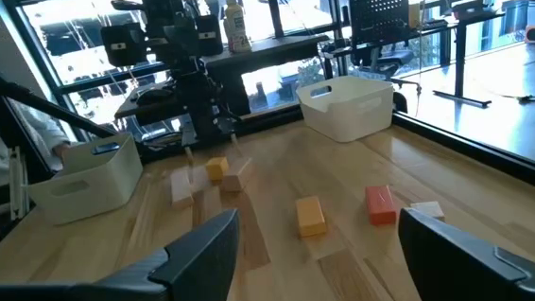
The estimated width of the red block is 1.1 inches.
